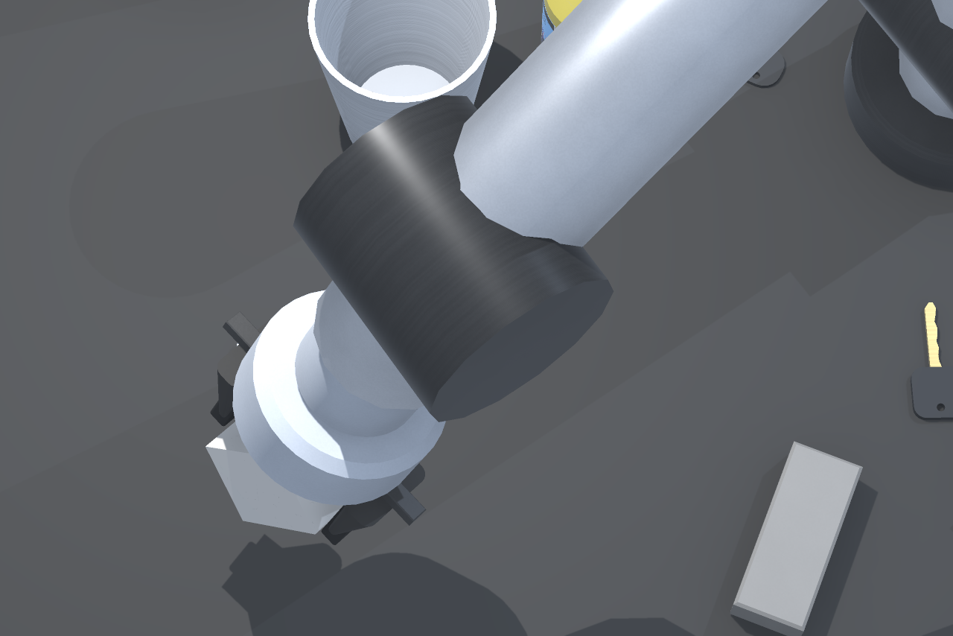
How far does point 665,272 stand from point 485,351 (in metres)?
0.37

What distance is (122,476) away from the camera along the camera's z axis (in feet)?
4.09

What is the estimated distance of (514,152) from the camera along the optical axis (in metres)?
0.93

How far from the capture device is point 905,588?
4.035 ft

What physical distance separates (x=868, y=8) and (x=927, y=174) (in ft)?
0.31

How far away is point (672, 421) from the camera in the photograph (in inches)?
49.52

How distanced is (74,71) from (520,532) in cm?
32.8

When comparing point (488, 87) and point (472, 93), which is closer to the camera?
point (472, 93)

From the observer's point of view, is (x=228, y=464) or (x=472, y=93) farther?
(x=472, y=93)

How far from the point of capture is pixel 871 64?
1.28m

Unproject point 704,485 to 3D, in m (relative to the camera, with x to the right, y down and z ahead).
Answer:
(0.109, 0.080, 1.247)

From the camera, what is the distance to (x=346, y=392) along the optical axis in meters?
1.02

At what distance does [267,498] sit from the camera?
1.14 meters

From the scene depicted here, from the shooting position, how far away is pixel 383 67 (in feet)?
4.32

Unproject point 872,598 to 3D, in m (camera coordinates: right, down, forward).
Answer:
(0.186, 0.132, 1.228)

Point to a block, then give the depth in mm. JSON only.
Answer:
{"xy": [796, 541], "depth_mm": 1216}

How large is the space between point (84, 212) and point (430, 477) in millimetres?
219

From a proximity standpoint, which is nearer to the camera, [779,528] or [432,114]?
[432,114]
